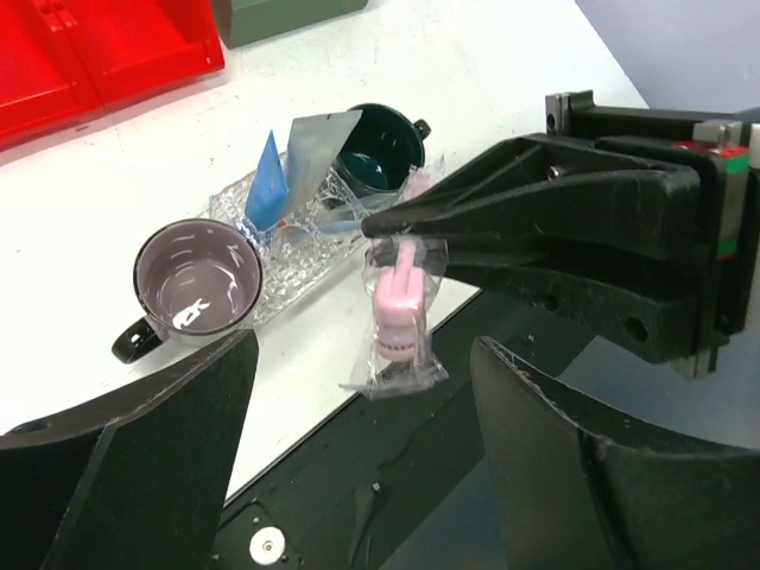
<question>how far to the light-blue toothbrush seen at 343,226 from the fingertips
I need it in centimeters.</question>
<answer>25.3 centimeters</answer>
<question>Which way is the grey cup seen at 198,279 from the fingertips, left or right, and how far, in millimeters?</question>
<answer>156 millimeters left</answer>
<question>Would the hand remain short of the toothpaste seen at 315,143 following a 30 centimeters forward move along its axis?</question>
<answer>No</answer>
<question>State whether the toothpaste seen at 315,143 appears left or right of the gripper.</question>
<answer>Left</answer>
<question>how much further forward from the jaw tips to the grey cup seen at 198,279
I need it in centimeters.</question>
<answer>18.5 centimeters</answer>
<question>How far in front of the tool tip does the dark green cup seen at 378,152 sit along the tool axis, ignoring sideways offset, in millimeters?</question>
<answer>337 millimeters</answer>
